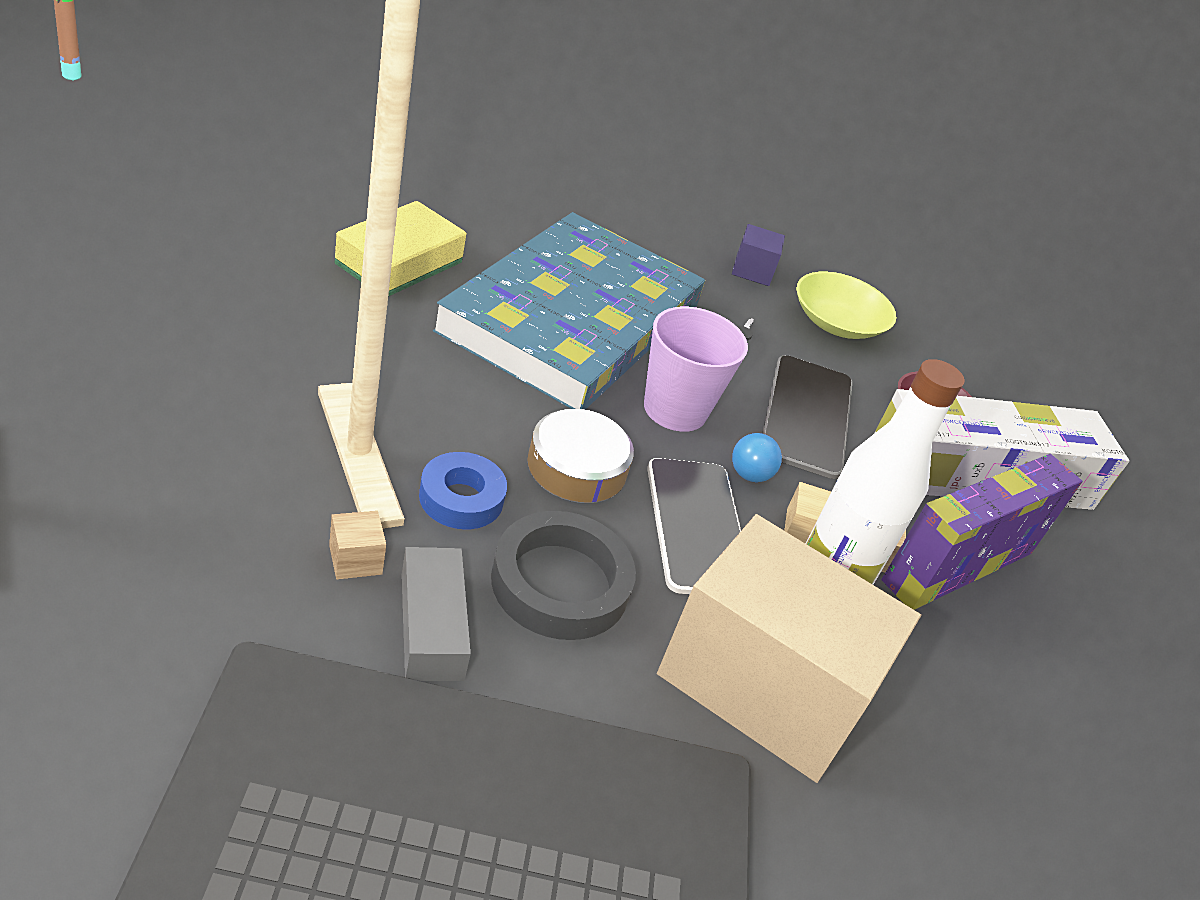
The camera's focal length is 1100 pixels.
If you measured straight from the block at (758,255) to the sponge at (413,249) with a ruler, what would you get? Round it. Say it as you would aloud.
thirty-eight centimetres

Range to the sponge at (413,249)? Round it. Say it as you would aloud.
one hundred five centimetres

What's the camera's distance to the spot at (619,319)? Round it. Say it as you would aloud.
one hundred four centimetres

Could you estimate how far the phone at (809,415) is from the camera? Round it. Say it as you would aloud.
one hundred four centimetres

